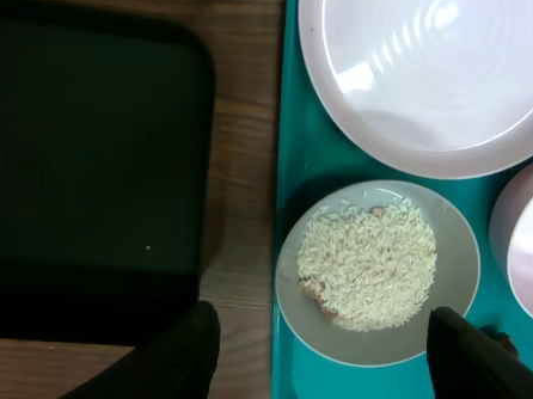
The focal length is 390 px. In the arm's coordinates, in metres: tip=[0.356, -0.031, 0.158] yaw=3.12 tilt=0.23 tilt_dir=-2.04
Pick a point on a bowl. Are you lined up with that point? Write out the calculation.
Bowl: pixel (384, 347)
Going straight down, the gripper lands at: (298, 176)
Offset right in the image ≈ 0.052 m
Offset up in the image ≈ -0.106 m
Image right, in the arm's axes = (cos(yaw), sin(yaw)) = (cos(3.12), sin(3.12)) = (-1.000, 0.022)
Image up, in the arm's axes = (-sin(yaw), cos(yaw)) = (-0.022, -1.000)
Move = offset right × image right + offset up × image up = 0.052 × (-1.000, 0.022) + (-0.106) × (-0.022, -1.000) = (-0.050, 0.107) m
New position = tip + move = (0.356, -0.031) + (-0.050, 0.107) = (0.306, 0.076) m
Distance to move = √((-0.050)² + 0.107²) = 0.118 m
Lined up (within 0.02 m)? 0.118 ≥ 0.02, so no
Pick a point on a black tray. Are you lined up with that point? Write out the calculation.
Black tray: pixel (78, 86)
Going straight down, the gripper lands at: (298, 176)
Offset right in the image ≈ -0.128 m
Offset up in the image ≈ 0.055 m
Image right, in the arm's axes = (cos(yaw), sin(yaw)) = (cos(3.12), sin(3.12)) = (-1.000, 0.022)
Image up, in the arm's axes = (-sin(yaw), cos(yaw)) = (-0.022, -1.000)
Move = offset right × image right + offset up × image up = -0.128 × (-1.000, 0.022) + 0.055 × (-0.022, -1.000) = (0.127, -0.058) m
New position = tip + move = (0.356, -0.031) + (0.127, -0.058) = (0.483, -0.089) m
Distance to move = √(0.127² + (-0.058)²) = 0.140 m
Lined up (within 0.02 m)? 0.140 ≥ 0.02, so no
